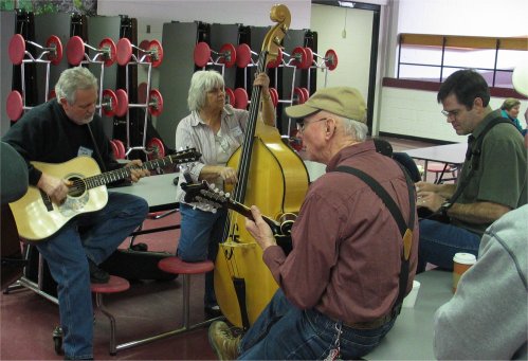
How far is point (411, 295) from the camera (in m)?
2.561
